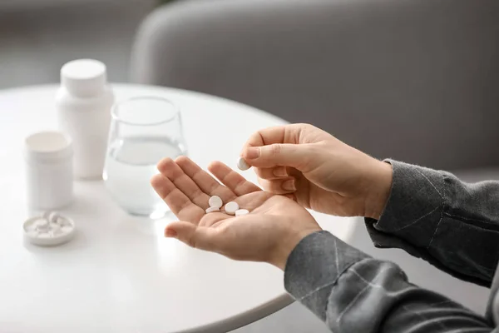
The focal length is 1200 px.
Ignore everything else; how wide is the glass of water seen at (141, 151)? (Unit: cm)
8cm

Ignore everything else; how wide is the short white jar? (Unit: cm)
5cm

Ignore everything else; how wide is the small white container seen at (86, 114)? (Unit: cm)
6cm

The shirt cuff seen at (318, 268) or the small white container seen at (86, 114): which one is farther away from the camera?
the small white container

